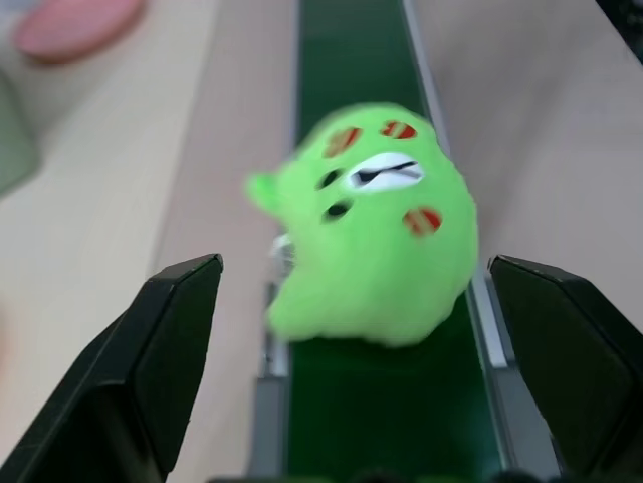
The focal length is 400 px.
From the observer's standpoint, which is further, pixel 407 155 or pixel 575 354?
pixel 407 155

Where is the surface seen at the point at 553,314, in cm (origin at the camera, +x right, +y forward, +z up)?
(4.6, 7.7, -1.4)

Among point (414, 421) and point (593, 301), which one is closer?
point (593, 301)

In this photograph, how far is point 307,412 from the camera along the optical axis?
0.17 meters

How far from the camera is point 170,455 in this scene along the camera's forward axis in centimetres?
7.0

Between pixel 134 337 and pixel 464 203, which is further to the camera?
pixel 464 203

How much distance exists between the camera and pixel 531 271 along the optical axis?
8.6 centimetres

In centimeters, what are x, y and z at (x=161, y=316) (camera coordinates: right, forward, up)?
(-2.8, 6.9, -1.3)

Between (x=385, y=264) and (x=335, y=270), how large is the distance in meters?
0.02

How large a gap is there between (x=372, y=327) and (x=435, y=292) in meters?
0.03

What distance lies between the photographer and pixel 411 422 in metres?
0.15

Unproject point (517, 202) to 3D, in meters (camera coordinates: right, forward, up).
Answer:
(0.133, 0.267, 0.028)

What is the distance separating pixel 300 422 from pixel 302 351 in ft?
0.10

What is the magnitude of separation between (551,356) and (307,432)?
4.40 inches

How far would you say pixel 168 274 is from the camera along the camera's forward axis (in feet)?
0.27

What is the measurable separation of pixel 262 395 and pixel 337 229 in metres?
0.08

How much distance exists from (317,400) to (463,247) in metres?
0.09

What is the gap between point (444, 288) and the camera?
13.9cm

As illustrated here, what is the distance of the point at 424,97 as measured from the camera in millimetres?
252

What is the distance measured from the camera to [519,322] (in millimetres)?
90

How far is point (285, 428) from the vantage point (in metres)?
0.16
